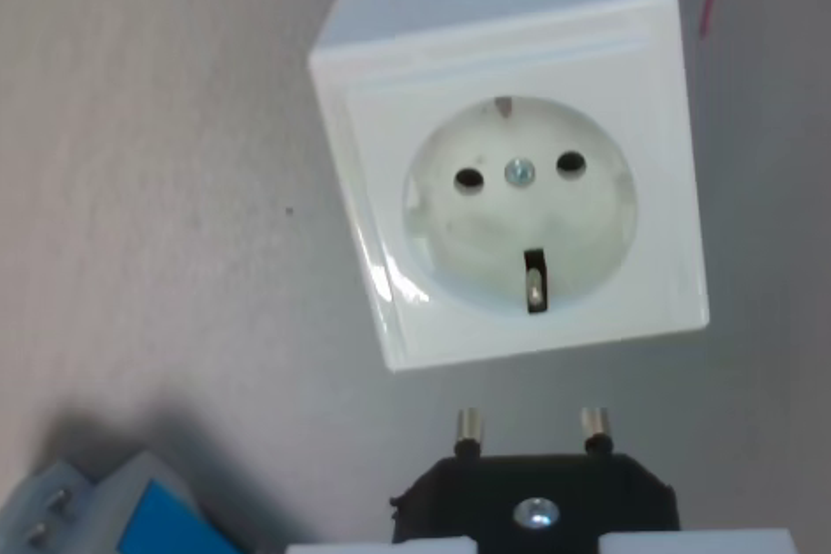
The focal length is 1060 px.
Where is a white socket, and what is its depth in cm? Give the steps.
Location: (505, 99)
Edge pixels: (341, 178), (688, 130)
Apparent span = sqrt((688 - 341)**2 + (178 - 130)**2) = 350 px
Real span ~ 5.9 cm
Distance = focal length * real span / apparent span = 1060 * 5.9 / 350 = 17.9 cm
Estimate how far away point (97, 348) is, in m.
0.253
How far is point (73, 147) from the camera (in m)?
0.231
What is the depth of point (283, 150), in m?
0.231
